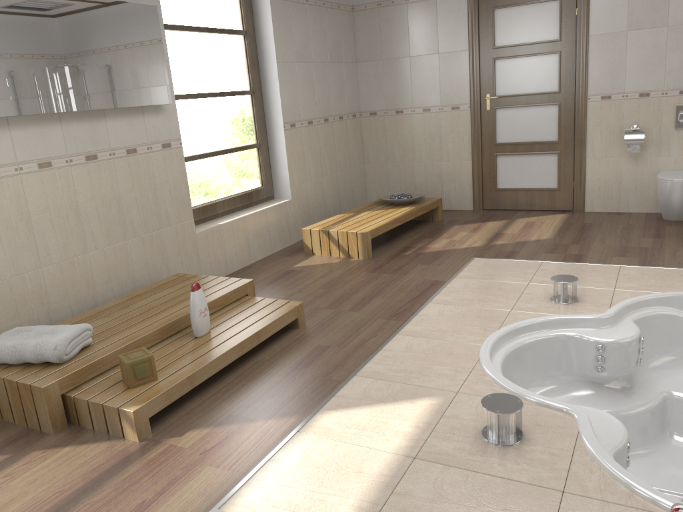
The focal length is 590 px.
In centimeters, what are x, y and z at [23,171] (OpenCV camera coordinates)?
(-165, -44, 307)

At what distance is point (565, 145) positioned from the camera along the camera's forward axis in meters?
5.53

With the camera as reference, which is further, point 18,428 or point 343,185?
point 343,185

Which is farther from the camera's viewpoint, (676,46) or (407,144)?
(407,144)

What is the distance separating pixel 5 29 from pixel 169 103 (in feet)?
3.59

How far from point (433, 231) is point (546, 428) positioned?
10.8ft

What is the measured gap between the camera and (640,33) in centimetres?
499

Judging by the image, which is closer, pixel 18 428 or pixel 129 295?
pixel 18 428

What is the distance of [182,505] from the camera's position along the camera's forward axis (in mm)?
1957

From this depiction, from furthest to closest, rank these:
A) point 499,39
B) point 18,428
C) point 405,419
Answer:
point 499,39, point 18,428, point 405,419

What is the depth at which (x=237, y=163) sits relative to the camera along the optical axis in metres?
4.90

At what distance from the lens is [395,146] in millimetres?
6312

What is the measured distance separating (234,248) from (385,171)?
2.40m

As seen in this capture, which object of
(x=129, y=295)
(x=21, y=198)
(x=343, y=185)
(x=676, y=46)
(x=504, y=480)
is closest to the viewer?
(x=504, y=480)

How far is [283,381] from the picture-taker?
9.04ft

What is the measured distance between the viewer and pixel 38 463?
227 cm

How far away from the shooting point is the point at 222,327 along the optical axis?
312cm

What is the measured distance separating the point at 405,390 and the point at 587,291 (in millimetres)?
1588

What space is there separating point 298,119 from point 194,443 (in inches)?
142

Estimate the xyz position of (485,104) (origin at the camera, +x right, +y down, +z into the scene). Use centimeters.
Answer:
(140, -148, 577)

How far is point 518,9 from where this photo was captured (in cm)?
541

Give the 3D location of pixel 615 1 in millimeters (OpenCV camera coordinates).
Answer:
(2326, -2162, 5013)

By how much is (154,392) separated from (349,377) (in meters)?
0.86
